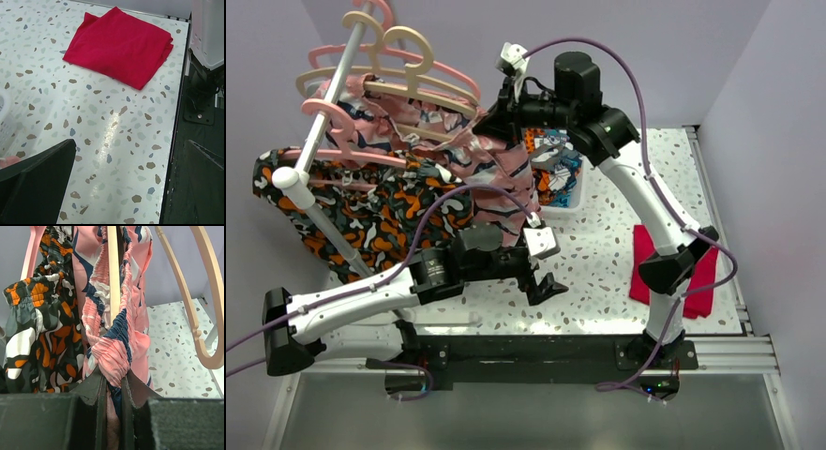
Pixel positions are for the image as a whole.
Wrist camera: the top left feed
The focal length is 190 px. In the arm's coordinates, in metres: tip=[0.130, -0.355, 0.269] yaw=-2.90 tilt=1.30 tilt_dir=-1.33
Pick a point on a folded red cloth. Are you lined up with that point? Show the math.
Folded red cloth: at (120, 44)
Spot straight below the gripper: (133, 180)
Error right in the picture ≈ -0.040 m
Error up in the picture ≈ 0.346 m
Picture right, in the arm's axes = (cos(yaw), sin(yaw)) = (cos(-2.90), sin(-2.90)) = (-0.971, -0.239)
Picture up, in the arm's axes = (-sin(yaw), cos(yaw)) = (0.239, -0.971)
Move = error right × picture right + error up × picture up = -0.040 × (-0.971, -0.239) + 0.346 × (0.239, -0.971) = (0.122, -0.326) m
Goal = tip + move = (0.130, -0.355) + (0.122, -0.326) = (0.252, -0.681) m
Length of the move = √(0.122² + (-0.326)²) = 0.348 m
Lined up (within 0.02 m)? 0.348 ≥ 0.02, so no
